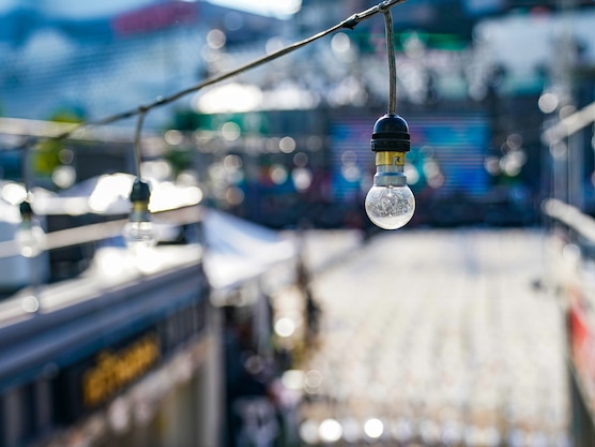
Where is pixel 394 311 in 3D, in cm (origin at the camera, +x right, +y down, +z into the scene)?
(191, 173, 1554)

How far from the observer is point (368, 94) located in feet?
76.3

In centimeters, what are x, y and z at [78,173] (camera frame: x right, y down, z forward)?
(-346, -79, 1251)

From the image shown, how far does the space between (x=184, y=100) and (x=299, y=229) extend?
6.24m

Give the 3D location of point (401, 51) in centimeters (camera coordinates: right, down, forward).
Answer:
(288, -473, 2177)

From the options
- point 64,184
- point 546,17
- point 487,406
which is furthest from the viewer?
point 546,17

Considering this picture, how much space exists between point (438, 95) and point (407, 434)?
15474 millimetres

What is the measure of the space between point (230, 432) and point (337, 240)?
17.1 metres

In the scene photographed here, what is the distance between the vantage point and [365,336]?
13.7 meters

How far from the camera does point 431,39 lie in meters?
20.0

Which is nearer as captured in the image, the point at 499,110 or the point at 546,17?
the point at 546,17

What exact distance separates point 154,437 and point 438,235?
19.3m

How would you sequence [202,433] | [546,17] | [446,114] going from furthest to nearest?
[446,114] > [546,17] > [202,433]

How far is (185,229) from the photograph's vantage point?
9.16 metres

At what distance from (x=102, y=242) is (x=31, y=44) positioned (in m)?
8.56

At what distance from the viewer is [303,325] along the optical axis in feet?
45.1

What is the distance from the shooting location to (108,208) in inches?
311

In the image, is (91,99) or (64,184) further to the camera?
(91,99)

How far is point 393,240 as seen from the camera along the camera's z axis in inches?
1011

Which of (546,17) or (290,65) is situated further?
(290,65)

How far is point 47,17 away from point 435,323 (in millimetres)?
8998

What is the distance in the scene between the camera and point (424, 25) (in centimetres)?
1760

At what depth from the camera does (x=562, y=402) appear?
31.6 feet
